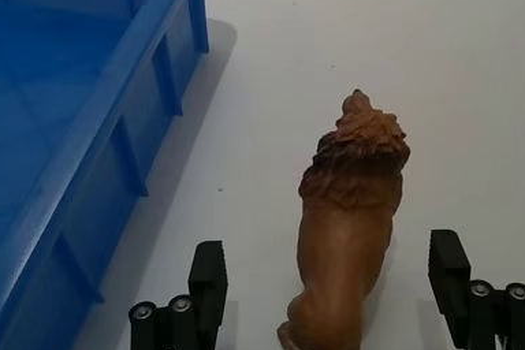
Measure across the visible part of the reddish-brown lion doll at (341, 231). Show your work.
Actual size ≈ 2.8 cm
Edges: (301, 221), (388, 243)
Apparent size = √((388 - 301)² + (243 - 221)²) = 90 px
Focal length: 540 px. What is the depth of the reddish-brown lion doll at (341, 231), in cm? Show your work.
Distance = focal length × actual size / apparent size = 540 × 2.8 / 90 = 16.8 cm
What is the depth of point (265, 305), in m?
0.199
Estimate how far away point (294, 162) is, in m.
0.243
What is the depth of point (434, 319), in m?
0.200
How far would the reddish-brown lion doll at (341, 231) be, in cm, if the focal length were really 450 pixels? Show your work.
Distance = focal length × actual size / apparent size = 450 × 2.8 / 90 = 14.0 cm
